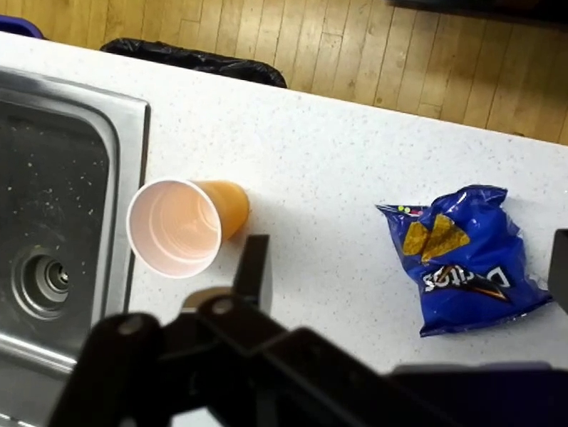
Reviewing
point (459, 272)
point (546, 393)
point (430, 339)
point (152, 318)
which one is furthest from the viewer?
point (430, 339)

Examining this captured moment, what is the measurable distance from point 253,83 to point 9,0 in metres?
1.613

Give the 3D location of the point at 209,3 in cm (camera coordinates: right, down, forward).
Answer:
(-22.6, -63.6, 158.9)

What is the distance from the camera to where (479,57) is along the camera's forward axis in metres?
1.416

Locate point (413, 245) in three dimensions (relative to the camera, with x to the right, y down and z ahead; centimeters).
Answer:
(12.3, 3.1, 48.9)

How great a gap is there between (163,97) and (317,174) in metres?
0.193

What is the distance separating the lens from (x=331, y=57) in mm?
1519

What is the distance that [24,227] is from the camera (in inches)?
26.59

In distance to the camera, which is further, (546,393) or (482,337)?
(482,337)

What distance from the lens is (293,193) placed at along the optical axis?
1.817 ft

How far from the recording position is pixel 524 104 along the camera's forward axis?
4.608ft

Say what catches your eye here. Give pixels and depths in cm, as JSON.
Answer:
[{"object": "orange cup", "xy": [233, 208], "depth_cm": 52.2}]

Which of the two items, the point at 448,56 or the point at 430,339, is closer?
the point at 430,339

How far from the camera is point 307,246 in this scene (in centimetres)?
55.7

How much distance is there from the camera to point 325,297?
0.559m

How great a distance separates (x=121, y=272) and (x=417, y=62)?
44.66 inches

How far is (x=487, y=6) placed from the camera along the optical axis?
1.350m

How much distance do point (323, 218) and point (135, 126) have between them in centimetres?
23.5
